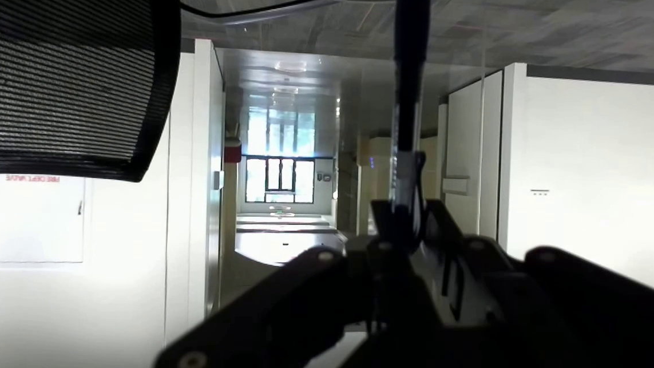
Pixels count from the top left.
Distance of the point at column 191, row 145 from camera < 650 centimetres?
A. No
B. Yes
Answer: B
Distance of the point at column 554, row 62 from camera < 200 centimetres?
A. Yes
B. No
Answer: B
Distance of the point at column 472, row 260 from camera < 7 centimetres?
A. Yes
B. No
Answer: B
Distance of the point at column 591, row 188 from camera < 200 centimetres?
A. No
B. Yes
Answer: A
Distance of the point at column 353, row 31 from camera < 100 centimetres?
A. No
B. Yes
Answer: A
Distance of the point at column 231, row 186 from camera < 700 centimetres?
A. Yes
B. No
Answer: A
